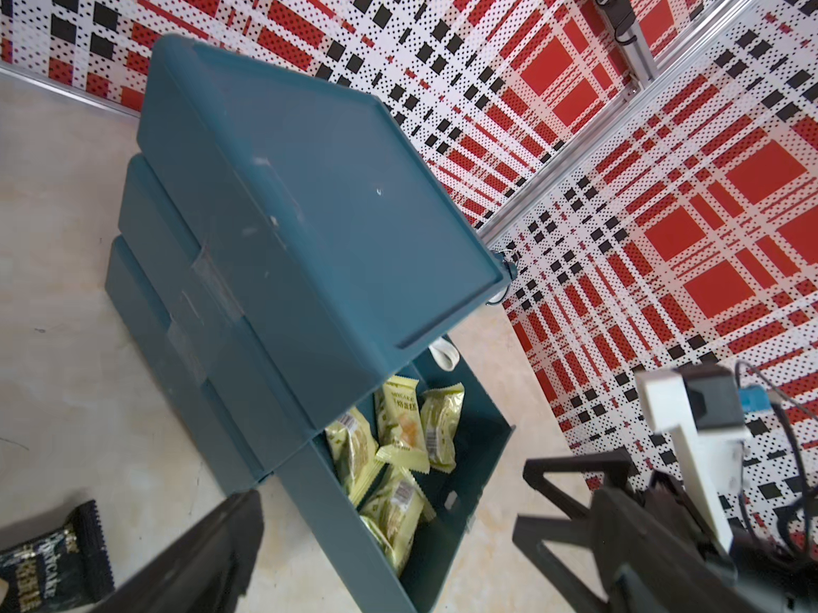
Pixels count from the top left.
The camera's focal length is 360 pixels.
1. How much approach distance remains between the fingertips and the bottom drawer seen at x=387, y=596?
5.5 cm
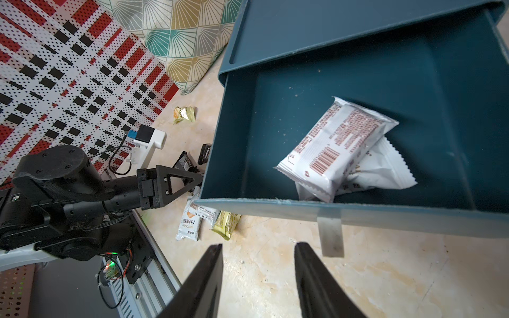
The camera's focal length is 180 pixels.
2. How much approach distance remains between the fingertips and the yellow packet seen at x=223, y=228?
17.4 cm
